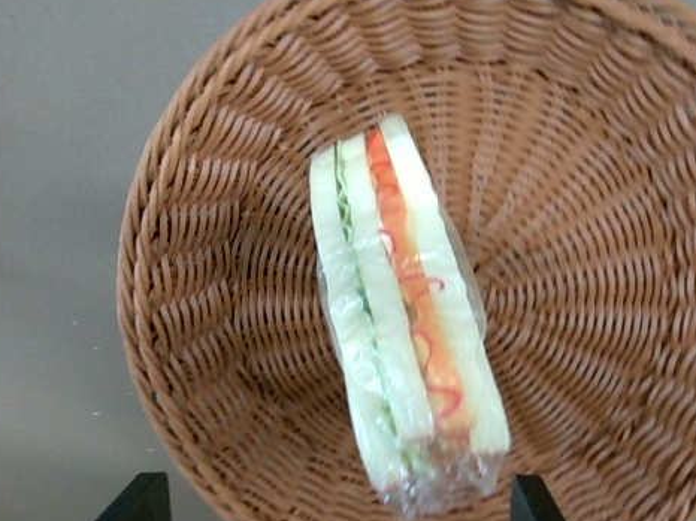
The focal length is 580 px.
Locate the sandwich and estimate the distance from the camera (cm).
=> x=406, y=326, 19.8 centimeters
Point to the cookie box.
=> no cookie box visible
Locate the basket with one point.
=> x=625, y=230
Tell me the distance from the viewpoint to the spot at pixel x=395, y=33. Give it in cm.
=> about 24.7 centimeters
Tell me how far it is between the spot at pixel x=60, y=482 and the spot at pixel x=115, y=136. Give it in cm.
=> about 20.1 centimeters
